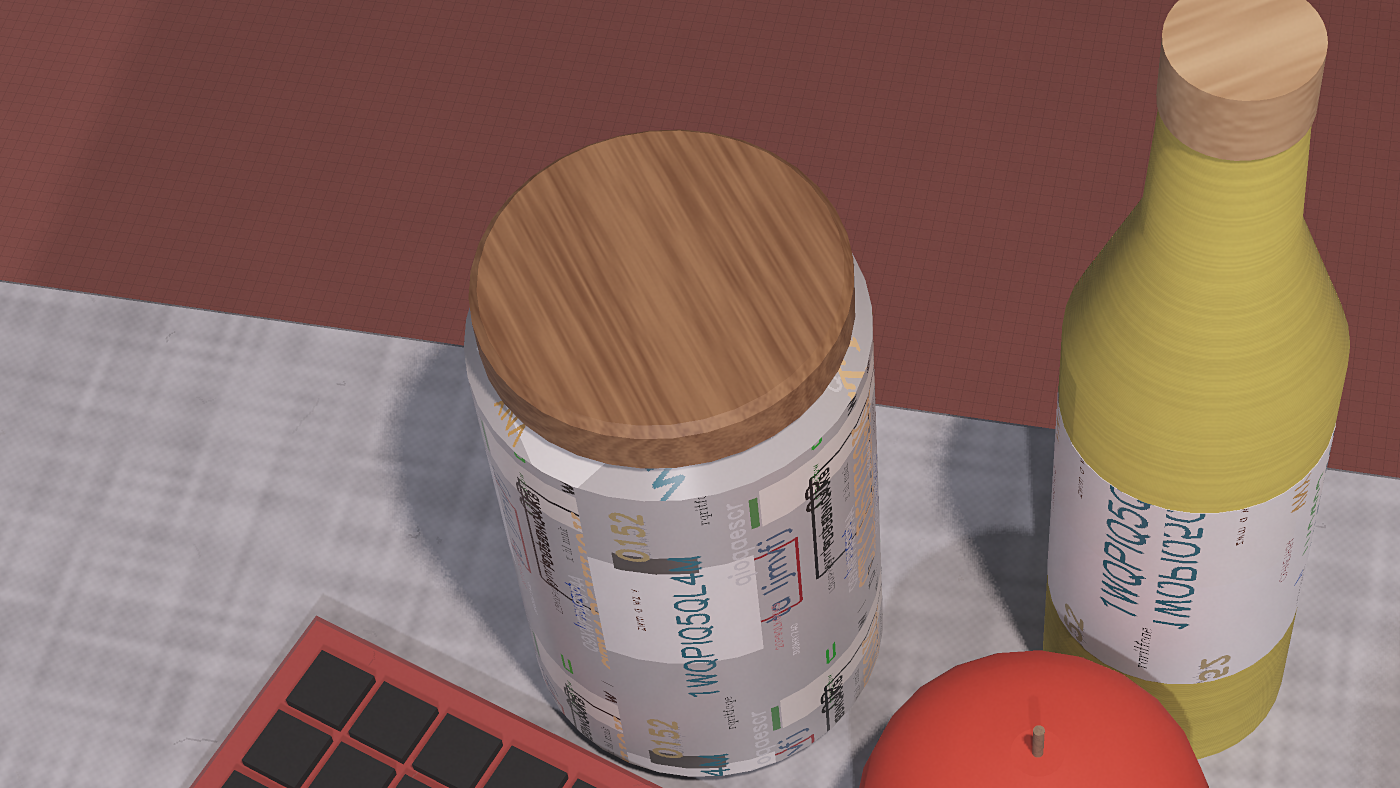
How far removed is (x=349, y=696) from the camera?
688 millimetres

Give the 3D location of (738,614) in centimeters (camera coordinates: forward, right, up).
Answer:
(61.9, 0.9, -4.9)

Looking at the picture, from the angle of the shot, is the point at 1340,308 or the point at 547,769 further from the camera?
the point at 547,769

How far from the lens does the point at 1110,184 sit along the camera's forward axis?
1.846 m

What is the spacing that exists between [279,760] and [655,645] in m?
0.111

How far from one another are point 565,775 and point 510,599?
0.213ft

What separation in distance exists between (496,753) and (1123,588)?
0.532ft

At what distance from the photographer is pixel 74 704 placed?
2.335 ft

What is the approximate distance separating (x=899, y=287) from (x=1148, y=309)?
1257 millimetres

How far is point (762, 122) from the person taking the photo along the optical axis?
189.8 centimetres

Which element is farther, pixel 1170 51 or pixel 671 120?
pixel 671 120

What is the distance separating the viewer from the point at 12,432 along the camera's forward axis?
2.501ft

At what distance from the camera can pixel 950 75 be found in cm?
191.0

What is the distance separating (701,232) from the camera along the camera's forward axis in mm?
591

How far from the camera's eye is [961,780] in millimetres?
601

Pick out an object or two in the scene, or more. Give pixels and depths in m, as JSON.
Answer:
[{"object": "jar", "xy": [683, 446], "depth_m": 0.567}]

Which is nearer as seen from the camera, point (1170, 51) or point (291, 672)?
point (1170, 51)

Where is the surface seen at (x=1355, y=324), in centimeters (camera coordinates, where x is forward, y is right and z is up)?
(176.7, 41.9, 4.4)
